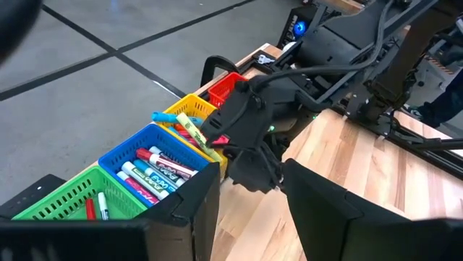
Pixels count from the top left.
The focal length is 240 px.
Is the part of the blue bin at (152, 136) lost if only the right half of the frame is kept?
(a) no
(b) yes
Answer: (b) yes
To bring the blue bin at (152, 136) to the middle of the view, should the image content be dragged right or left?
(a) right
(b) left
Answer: (a) right
